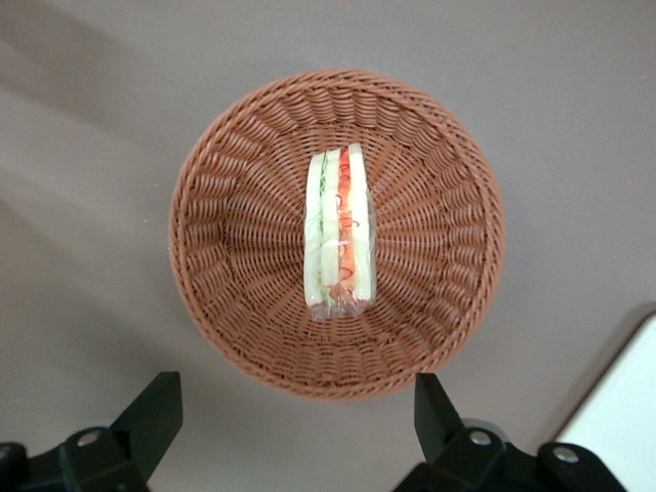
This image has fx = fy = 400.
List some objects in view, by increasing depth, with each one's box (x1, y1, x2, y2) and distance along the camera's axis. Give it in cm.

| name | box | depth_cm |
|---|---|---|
| wrapped sandwich | [304, 144, 376, 321] | 30.1 |
| brown wicker basket | [170, 70, 504, 399] | 39.0 |
| white rectangular object | [557, 315, 656, 492] | 42.0 |

